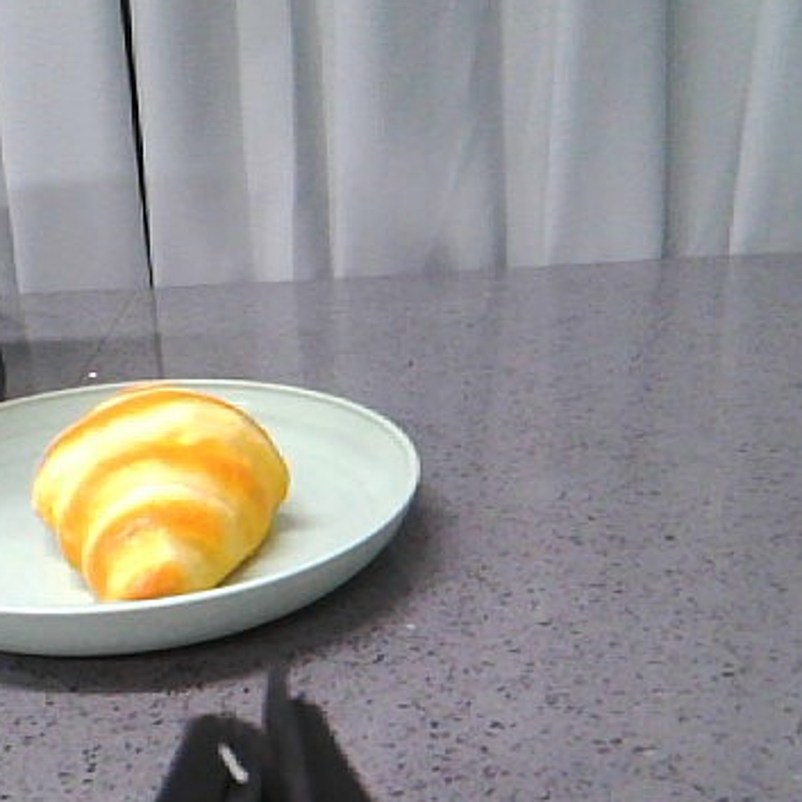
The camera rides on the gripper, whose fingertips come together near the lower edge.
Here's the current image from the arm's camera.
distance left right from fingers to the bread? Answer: left by 2.6 centimeters
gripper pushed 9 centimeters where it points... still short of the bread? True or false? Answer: true
